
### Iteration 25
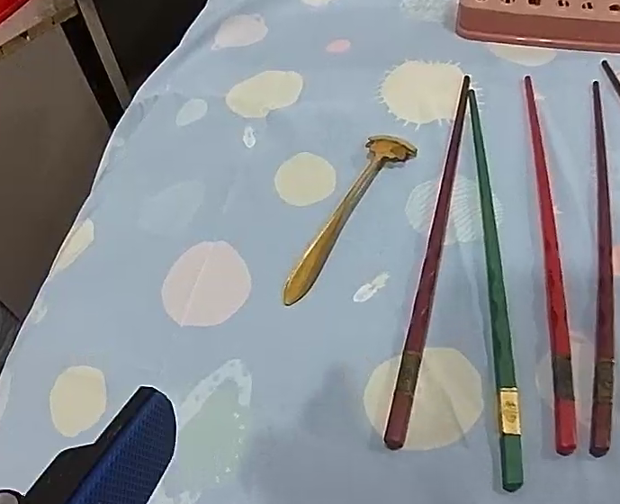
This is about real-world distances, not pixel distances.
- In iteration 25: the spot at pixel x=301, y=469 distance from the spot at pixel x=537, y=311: 120 mm.
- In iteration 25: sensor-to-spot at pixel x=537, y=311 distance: 225 mm.

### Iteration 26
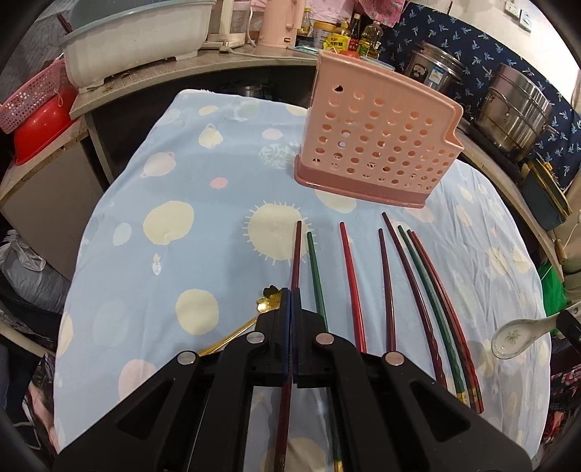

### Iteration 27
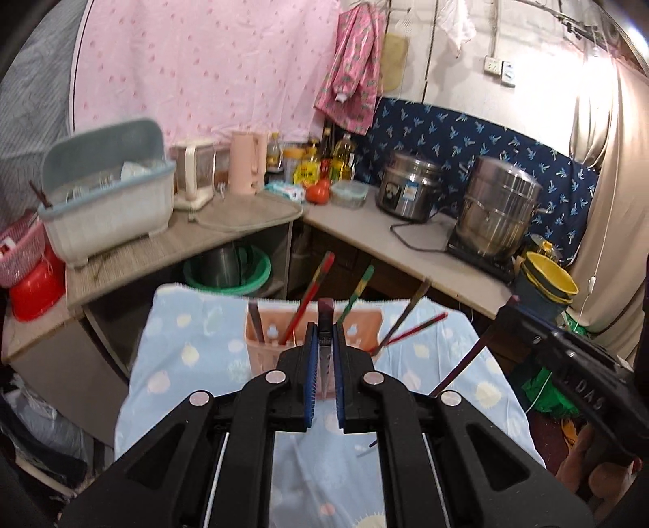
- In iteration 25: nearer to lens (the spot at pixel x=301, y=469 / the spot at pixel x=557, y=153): The spot at pixel x=301, y=469.
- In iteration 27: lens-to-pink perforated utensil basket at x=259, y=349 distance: 279 mm.
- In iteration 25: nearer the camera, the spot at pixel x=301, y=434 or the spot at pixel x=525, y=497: The spot at pixel x=525, y=497.
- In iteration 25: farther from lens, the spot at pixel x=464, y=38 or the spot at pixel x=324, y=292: The spot at pixel x=464, y=38.
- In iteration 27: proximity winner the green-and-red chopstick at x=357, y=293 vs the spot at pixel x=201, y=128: The green-and-red chopstick at x=357, y=293.
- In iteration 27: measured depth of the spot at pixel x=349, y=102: 1099 mm.
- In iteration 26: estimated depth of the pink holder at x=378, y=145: 202 mm.
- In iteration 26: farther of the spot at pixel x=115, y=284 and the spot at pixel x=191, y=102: The spot at pixel x=191, y=102.
